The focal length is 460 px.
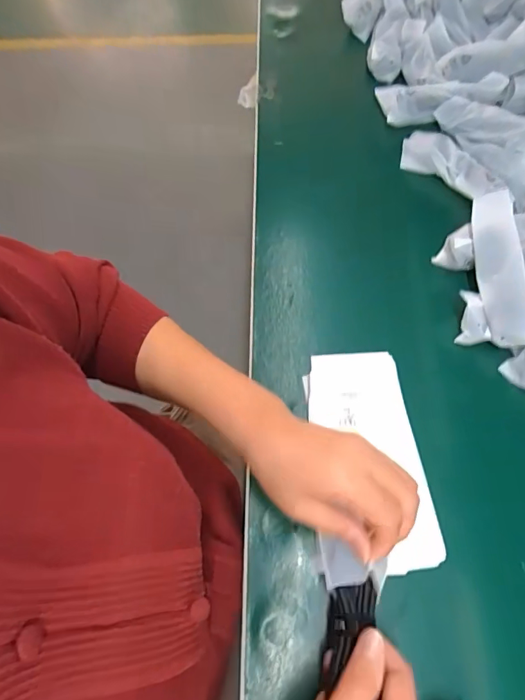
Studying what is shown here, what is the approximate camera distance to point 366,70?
60.7 centimetres

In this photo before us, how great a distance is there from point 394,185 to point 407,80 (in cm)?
16.2

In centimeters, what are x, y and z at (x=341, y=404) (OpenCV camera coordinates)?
(7.2, 4.8, 40.1)

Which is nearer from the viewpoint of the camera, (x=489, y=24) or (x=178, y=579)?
(x=178, y=579)

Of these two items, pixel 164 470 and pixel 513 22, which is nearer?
pixel 164 470

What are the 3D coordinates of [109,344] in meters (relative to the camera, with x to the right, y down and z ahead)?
(-0.118, -0.005, 0.364)

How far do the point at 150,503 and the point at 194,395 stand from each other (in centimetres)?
11.4

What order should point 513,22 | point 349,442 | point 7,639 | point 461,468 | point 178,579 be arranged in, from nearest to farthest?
point 7,639 → point 178,579 → point 349,442 → point 461,468 → point 513,22

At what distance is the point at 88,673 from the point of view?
0.201 metres

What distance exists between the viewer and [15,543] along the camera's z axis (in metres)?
0.192

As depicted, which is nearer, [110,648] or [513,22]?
[110,648]

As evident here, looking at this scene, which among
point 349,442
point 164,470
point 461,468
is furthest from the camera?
point 461,468

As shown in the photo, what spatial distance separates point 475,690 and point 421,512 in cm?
17.2

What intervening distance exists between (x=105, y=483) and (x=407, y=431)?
26.0 centimetres

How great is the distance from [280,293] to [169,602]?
30.4cm

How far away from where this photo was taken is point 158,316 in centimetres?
38.6

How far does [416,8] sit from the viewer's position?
614 millimetres

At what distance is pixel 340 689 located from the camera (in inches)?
10.46

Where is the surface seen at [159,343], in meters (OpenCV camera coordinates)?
(-0.081, -0.006, 0.370)

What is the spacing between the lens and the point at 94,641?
0.675 ft

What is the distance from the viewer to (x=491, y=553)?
0.436 meters

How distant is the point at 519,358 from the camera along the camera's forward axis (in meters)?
0.413

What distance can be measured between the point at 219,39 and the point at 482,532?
211.9 cm
